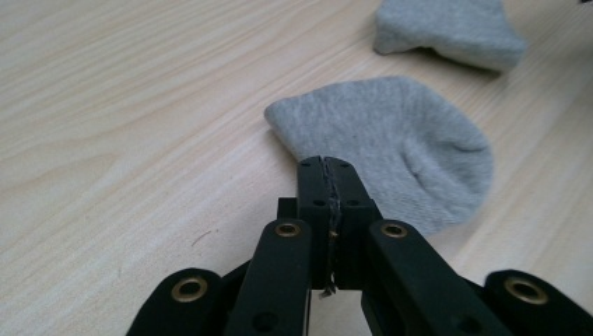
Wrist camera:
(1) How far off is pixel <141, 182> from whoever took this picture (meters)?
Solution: roughly 0.136 meters
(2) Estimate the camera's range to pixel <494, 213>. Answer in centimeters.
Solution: roughly 13.9 centimeters
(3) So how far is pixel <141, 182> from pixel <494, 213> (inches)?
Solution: roughly 6.4 inches
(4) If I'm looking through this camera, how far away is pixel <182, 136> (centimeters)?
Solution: roughly 15.0 centimeters
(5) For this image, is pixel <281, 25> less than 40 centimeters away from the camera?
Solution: yep
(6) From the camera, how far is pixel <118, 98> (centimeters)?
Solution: roughly 15.9 centimeters
